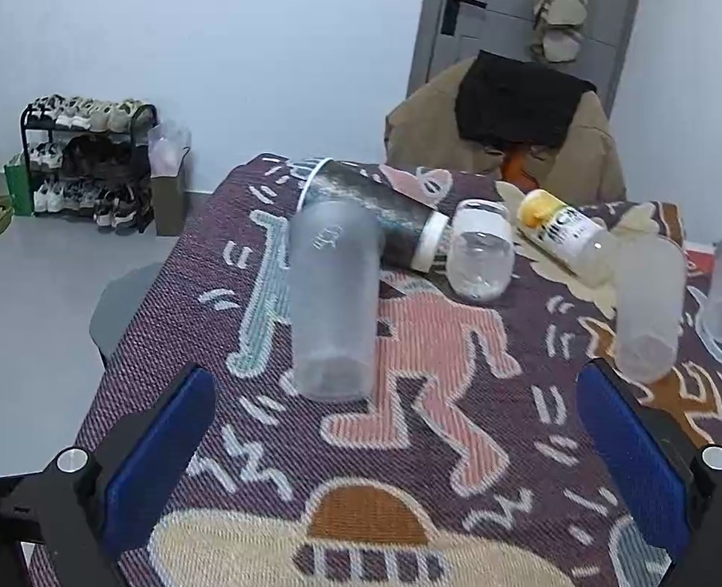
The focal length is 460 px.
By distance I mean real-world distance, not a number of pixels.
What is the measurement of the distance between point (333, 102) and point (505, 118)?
2.998 feet

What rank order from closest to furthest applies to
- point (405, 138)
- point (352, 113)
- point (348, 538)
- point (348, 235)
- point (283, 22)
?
1. point (348, 538)
2. point (348, 235)
3. point (405, 138)
4. point (283, 22)
5. point (352, 113)

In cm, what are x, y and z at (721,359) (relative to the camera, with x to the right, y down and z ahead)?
(39.2, 8.7, 38.2)

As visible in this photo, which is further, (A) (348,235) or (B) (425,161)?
(B) (425,161)

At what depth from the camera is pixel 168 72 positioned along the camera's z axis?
1593mm

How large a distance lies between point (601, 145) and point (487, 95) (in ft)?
1.003

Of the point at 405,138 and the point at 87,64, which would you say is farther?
the point at 87,64

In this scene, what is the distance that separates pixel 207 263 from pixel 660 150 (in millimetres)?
1623

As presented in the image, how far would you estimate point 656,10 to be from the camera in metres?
1.242

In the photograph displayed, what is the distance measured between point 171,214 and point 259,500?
1.731 m

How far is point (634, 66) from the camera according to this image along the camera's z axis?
4.756 ft

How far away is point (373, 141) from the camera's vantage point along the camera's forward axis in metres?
1.799

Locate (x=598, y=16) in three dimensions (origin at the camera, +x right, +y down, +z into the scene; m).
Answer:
(0.966, -1.108, 1.413)

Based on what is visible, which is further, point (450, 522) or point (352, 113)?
point (352, 113)

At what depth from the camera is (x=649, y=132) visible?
1.403 metres

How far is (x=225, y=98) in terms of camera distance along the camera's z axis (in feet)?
5.495

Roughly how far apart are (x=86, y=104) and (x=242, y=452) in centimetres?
186.4

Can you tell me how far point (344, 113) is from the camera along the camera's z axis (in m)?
1.728

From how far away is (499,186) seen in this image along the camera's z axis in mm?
591

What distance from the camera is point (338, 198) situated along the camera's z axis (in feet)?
1.372

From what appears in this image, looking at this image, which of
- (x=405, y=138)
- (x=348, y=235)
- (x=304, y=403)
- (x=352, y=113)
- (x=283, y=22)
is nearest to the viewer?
(x=304, y=403)

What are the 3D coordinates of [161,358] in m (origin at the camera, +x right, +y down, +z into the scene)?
(-0.140, 0.049, 0.298)

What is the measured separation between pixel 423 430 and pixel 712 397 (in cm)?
29.5
